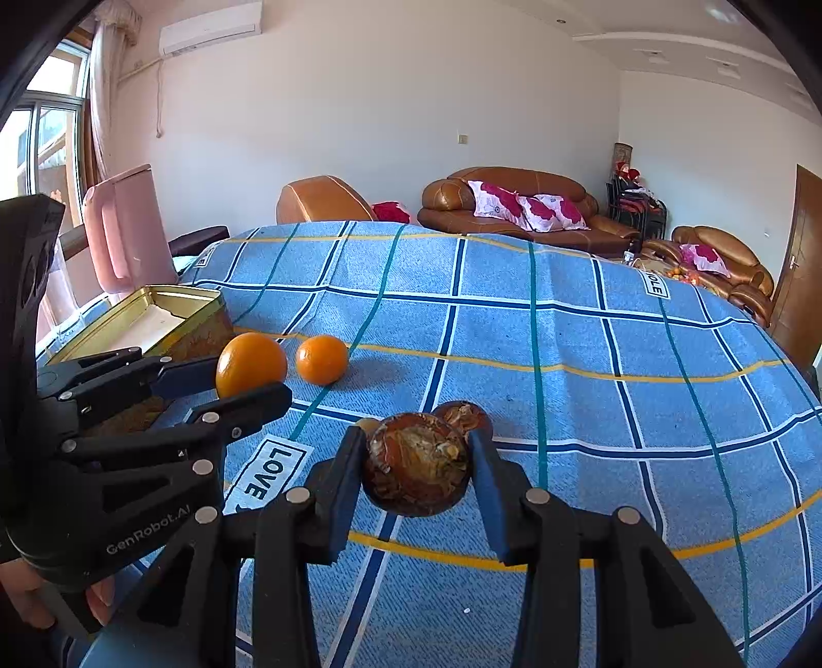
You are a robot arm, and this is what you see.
Operator: The blue checked cloth near (443, 316) is the goal: which vertical direction on screen gets the dark brown-red fruit near (417, 462) there?
Robot: up
Operator: The partly hidden orange fruit near (252, 360) doesn't move. Which way, right or left, does the blue checked cloth near (443, 316) need to travel in the image to reach it?
Robot: left
Operator: Moving the partly hidden orange fruit near (252, 360) toward the dark brown-red fruit near (417, 462): is that a move to the left or to the right in this view?
Robot: right
Operator: To put the dark brown-red fruit near (417, 462) at the partly hidden orange fruit near (252, 360), which way in the frame must it move? Answer with up or down.
Robot: up
Operator: is the dark brown-red fruit near (417, 462) less than 2 cm across
Robot: no
